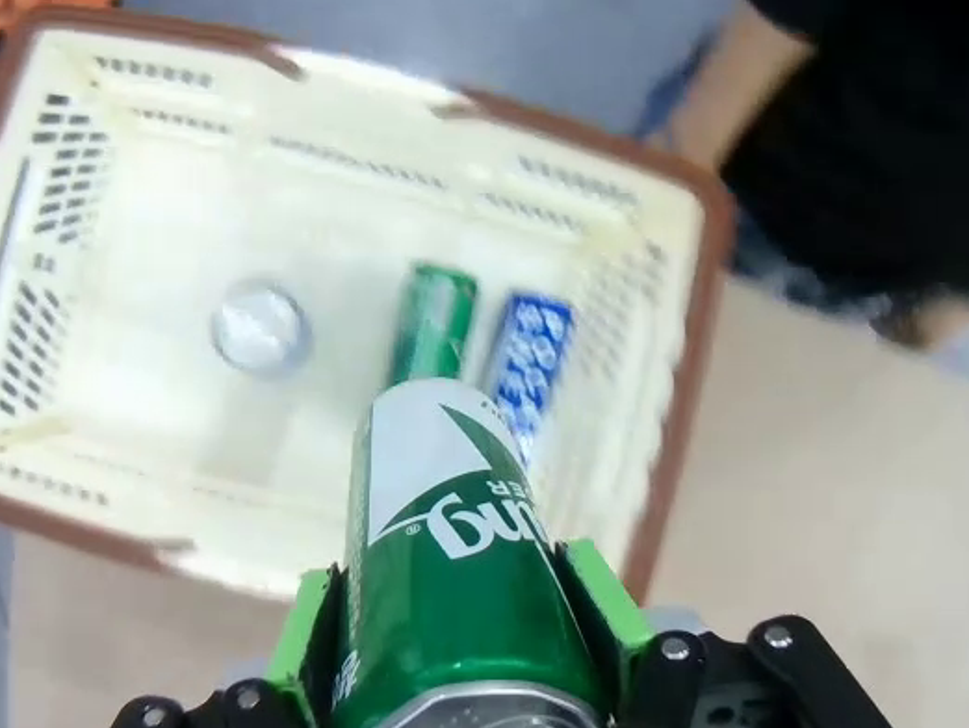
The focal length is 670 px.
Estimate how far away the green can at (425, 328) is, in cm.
46.9
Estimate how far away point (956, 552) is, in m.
0.613
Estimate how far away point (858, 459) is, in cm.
57.9
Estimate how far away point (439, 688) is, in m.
0.097
